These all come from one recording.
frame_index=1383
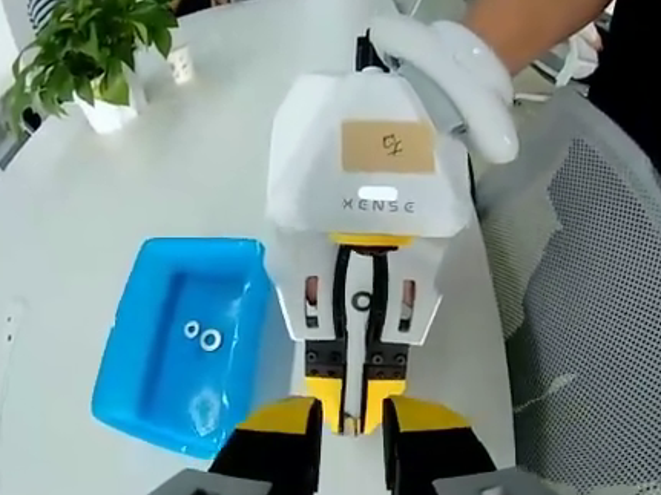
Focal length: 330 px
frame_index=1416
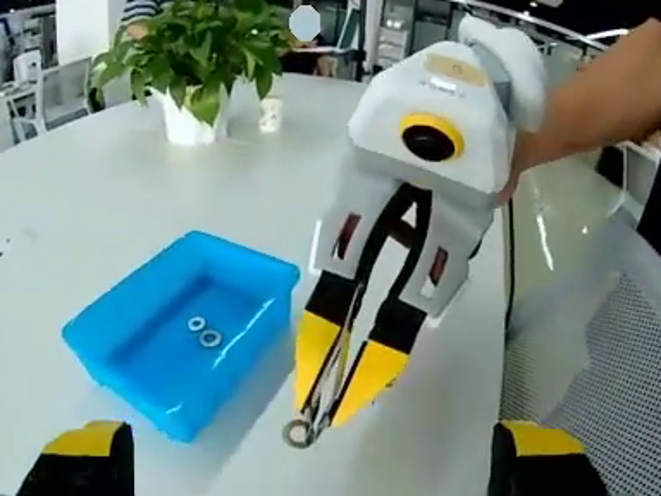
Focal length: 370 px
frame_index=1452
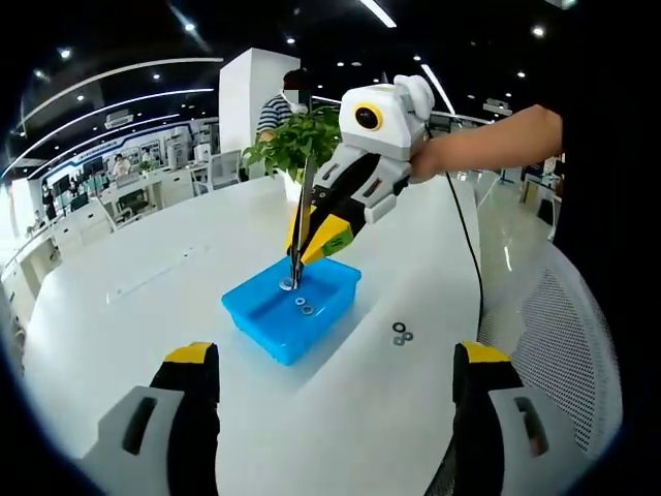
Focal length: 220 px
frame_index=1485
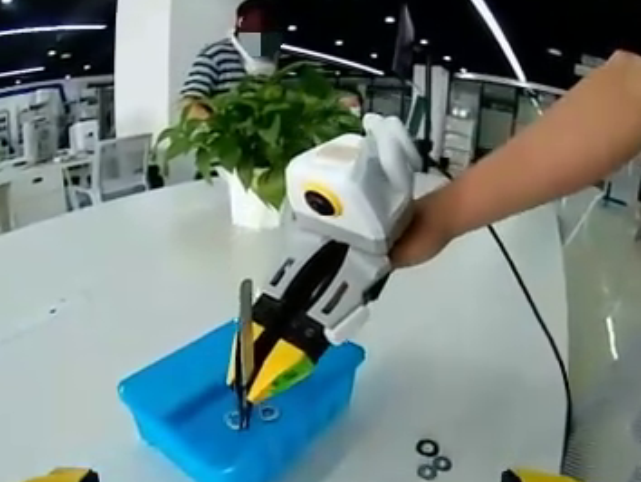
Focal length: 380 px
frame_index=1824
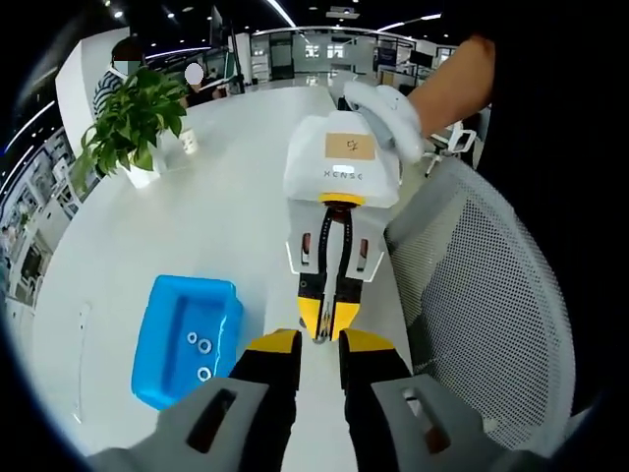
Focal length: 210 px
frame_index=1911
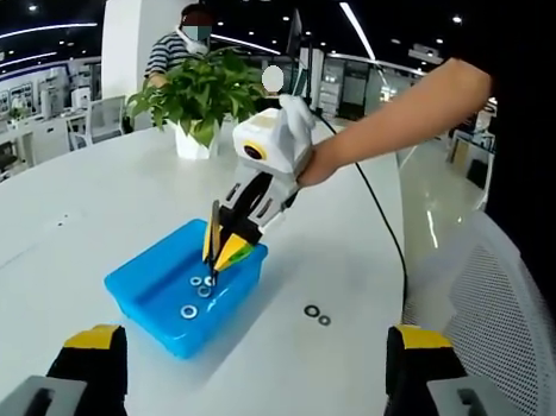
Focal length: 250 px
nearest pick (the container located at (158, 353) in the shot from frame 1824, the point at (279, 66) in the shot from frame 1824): The container located at (158, 353) in the shot from frame 1824
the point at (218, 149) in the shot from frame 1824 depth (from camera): 54 cm
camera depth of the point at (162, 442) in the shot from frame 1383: 16 cm
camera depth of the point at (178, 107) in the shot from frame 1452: 349 cm
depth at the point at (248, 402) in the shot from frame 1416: 25 cm
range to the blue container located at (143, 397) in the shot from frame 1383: 22 cm
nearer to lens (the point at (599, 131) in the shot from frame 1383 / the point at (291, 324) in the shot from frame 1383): The point at (291, 324) in the shot from frame 1383
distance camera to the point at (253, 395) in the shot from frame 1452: 19 cm
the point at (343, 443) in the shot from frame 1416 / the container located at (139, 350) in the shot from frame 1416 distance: 18 cm
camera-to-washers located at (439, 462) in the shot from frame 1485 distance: 25 cm
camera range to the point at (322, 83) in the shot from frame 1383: 10 cm
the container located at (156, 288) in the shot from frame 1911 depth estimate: 28 cm
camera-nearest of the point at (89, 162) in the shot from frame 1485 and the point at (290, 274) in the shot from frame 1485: The point at (290, 274) in the shot from frame 1485
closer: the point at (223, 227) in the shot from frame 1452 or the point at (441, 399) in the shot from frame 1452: The point at (441, 399) in the shot from frame 1452
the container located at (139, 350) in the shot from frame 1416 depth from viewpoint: 26 cm
